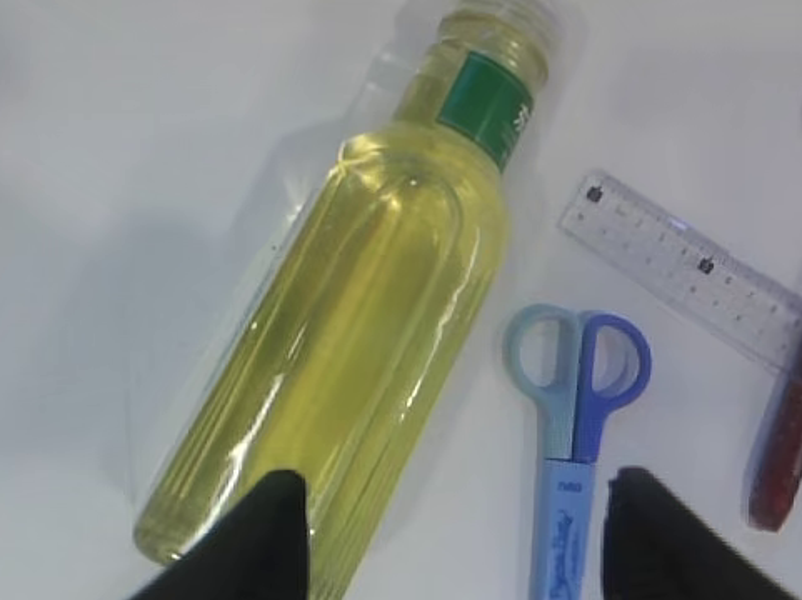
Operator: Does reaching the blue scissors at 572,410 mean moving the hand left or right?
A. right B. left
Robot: A.
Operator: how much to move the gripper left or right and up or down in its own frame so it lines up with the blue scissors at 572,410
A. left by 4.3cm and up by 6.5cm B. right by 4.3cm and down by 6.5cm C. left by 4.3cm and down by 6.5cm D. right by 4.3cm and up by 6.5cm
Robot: B.
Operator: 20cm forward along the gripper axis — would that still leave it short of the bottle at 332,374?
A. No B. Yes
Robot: A.
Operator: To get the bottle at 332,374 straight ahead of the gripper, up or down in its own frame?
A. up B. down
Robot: B.
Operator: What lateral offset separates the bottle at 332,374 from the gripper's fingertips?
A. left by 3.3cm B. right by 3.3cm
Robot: A.
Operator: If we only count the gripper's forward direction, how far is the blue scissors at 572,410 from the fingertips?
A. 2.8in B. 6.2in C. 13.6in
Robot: B.
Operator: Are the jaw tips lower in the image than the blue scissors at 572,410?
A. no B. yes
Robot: B.
